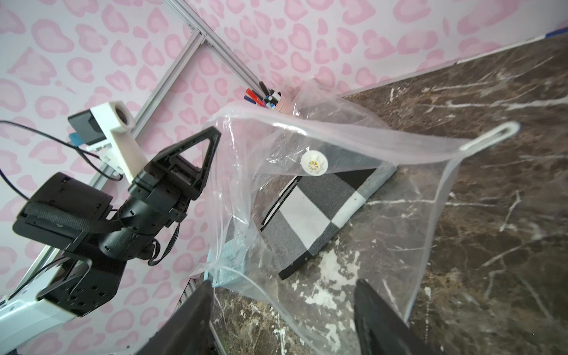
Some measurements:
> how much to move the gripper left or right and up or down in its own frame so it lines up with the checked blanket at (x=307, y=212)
5.7 cm to the right, 18.1 cm down
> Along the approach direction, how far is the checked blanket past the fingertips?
31.4 cm
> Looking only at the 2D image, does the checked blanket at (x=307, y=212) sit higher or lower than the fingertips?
higher
